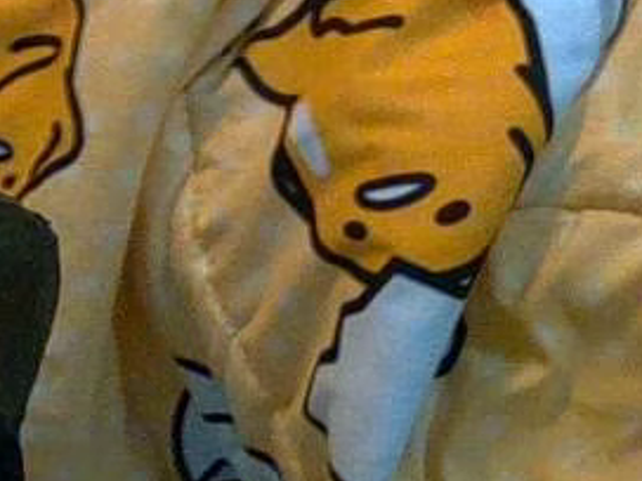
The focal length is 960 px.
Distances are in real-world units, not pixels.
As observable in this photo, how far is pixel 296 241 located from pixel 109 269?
91 mm

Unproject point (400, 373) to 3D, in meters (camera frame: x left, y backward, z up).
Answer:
(-0.024, -0.294, -0.040)

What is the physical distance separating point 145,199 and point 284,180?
0.07 metres

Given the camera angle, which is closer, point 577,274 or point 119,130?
point 577,274

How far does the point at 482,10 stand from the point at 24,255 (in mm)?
249

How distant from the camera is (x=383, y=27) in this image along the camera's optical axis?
1.082 feet

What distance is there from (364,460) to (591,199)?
0.347 feet

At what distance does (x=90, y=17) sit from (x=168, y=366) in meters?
0.16

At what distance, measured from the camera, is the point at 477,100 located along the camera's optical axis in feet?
0.98

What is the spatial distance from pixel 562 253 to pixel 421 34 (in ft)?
0.29

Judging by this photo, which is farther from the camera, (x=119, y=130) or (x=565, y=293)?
(x=119, y=130)

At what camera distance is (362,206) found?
1.041 feet

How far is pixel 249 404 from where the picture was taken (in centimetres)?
39.1

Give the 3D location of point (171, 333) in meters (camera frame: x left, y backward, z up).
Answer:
(0.065, -0.420, -0.040)

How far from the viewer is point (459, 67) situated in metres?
0.31

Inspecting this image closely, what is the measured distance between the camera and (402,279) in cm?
29.9

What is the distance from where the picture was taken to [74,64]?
0.40 metres

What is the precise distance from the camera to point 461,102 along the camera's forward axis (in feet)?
0.99

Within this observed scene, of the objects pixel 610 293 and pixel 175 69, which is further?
pixel 175 69

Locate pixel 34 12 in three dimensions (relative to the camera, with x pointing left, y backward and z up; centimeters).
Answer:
(12.8, -41.6, 10.1)

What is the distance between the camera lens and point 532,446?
303mm
